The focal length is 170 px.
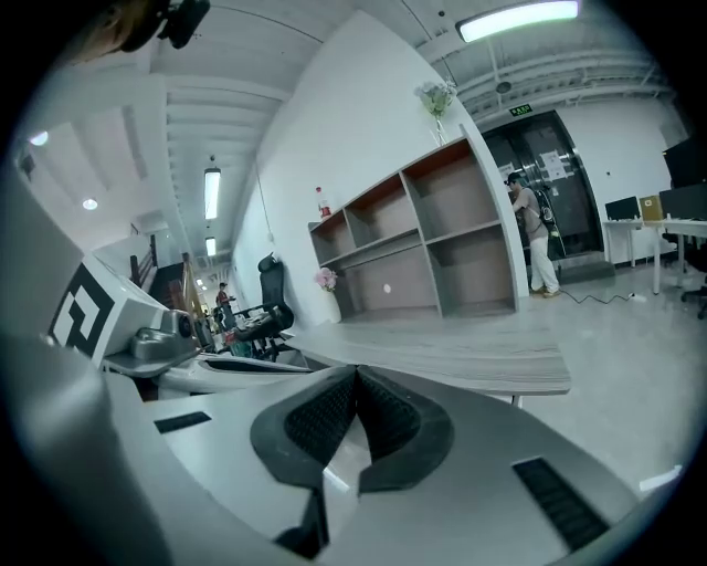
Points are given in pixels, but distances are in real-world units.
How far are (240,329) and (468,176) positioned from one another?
1953 millimetres

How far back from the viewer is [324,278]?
861 mm

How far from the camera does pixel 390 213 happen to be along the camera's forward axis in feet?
2.405

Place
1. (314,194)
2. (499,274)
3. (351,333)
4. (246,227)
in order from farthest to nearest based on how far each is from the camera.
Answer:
(246,227) > (314,194) > (351,333) > (499,274)

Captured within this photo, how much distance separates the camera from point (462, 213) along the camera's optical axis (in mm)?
532

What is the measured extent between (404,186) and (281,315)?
1.474 meters

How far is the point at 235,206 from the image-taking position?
2.655m

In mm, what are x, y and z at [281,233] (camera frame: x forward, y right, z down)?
(1542, -752, -488)

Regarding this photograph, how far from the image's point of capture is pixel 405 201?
0.667m

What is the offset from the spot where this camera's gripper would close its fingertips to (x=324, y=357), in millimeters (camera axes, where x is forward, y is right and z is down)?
(445, -107, 211)

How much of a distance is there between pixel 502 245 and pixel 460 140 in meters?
0.373

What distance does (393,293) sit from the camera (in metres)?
0.831

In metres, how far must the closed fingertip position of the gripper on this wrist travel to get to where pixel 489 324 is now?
0.483

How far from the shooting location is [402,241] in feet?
2.340

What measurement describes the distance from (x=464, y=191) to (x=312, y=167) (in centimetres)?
99.4

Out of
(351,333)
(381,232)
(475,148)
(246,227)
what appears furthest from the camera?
(246,227)

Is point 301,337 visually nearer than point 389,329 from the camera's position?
No

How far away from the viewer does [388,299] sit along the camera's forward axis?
0.863 meters

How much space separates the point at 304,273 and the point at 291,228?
42.5cm

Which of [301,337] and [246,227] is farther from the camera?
[246,227]

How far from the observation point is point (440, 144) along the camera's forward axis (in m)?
0.460

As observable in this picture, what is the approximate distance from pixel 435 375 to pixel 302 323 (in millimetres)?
1580

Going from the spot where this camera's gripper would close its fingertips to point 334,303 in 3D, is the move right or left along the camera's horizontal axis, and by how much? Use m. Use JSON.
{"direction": "left", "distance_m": 0.116}

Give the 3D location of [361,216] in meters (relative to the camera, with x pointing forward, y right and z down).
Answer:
(0.807, 0.026, -0.337)

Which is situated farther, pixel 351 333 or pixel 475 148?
pixel 351 333

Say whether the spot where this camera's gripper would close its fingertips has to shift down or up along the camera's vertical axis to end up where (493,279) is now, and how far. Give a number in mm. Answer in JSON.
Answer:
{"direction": "up", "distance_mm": 66}

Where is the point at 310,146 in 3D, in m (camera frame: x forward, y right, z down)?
(0.966, -0.323, -0.967)
